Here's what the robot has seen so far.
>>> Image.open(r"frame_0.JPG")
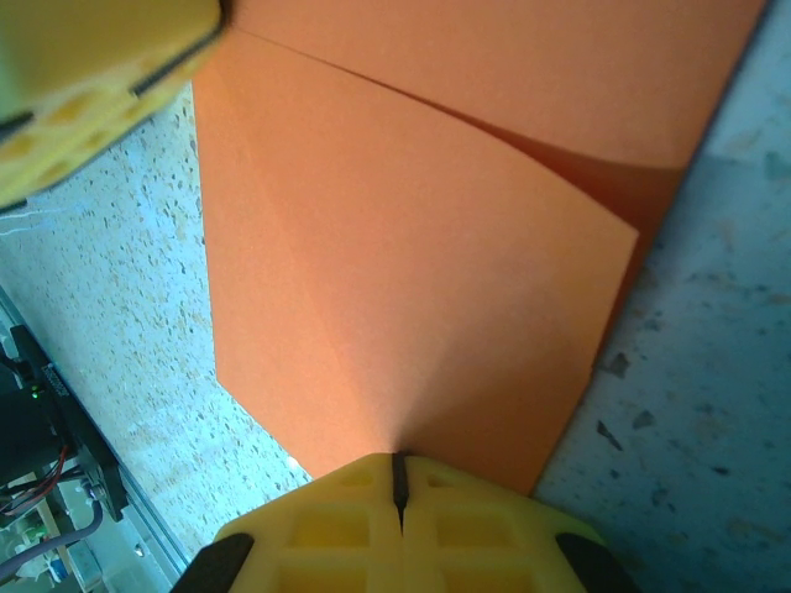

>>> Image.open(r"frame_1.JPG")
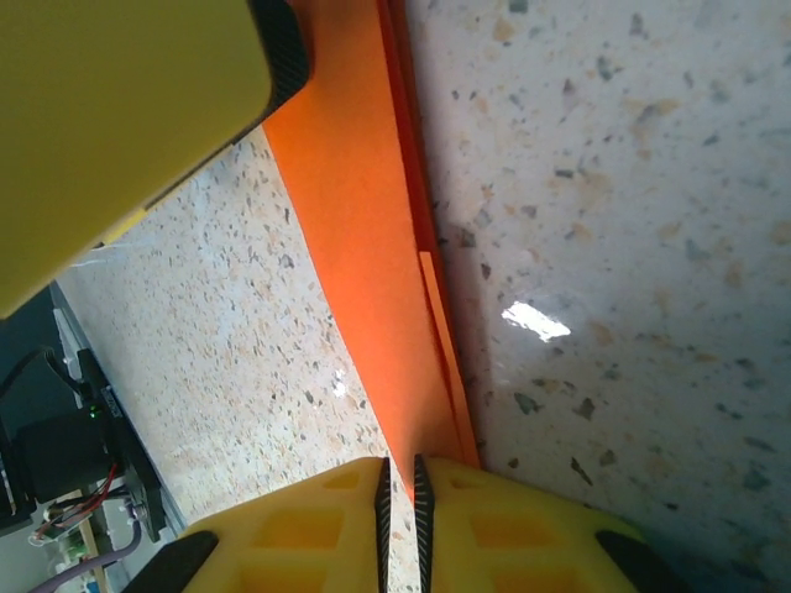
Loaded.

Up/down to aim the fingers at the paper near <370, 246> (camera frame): Up.
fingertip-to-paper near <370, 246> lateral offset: 0.6 centimeters left.
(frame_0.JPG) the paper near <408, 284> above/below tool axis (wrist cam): 4.1 centimeters up.
